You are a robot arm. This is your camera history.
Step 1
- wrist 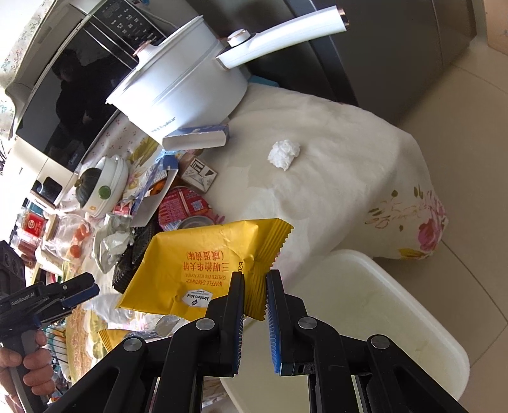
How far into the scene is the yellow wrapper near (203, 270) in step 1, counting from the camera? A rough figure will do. around 126 mm
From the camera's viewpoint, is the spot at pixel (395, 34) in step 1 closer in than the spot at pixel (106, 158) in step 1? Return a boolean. true
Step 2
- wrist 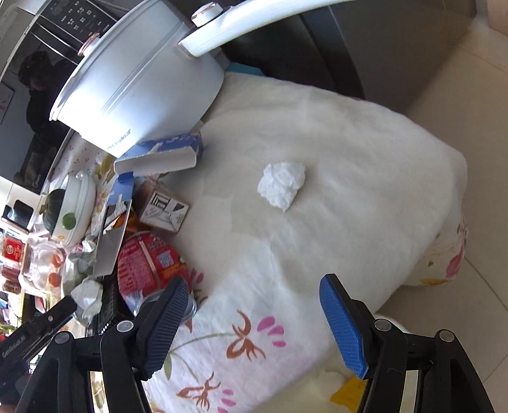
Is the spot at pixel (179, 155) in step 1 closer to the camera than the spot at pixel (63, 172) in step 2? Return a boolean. true
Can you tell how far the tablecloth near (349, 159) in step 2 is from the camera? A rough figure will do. around 163 mm
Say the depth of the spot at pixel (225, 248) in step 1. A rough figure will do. around 119 mm
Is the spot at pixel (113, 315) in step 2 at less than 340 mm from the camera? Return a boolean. true
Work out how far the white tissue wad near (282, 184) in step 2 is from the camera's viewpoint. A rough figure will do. around 173 mm
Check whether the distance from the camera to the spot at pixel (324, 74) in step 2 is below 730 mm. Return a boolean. true
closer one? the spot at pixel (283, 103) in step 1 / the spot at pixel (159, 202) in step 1 the spot at pixel (159, 202) in step 1
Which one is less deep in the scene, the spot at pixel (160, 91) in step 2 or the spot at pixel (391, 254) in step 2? the spot at pixel (391, 254) in step 2
